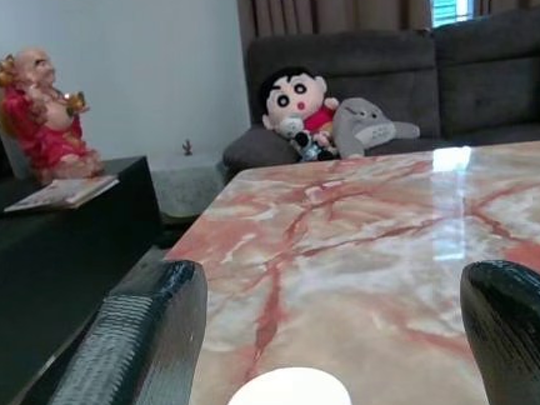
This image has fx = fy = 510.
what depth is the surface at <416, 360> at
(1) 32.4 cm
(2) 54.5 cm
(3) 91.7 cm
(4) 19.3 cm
(1) 32.4 cm
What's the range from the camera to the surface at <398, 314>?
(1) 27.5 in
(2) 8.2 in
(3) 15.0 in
(3) 15.0 in
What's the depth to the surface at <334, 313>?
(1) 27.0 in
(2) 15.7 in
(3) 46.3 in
(2) 15.7 in
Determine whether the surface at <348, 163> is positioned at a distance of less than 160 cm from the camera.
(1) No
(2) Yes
(2) Yes
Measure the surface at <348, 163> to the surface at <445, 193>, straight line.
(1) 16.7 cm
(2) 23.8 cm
(2) 23.8 cm
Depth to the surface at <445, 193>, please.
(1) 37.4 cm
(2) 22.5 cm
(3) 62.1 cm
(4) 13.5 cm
(3) 62.1 cm
